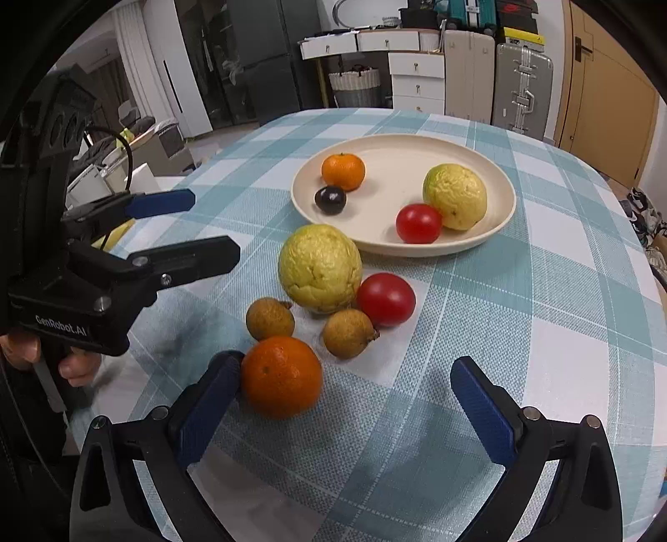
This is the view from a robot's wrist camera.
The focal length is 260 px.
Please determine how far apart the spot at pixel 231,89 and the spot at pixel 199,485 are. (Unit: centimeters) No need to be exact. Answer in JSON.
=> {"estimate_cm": 299}
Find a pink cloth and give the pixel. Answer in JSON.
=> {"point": null}
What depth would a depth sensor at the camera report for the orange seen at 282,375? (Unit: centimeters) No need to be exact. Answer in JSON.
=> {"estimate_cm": 11}
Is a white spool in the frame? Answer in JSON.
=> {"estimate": false}
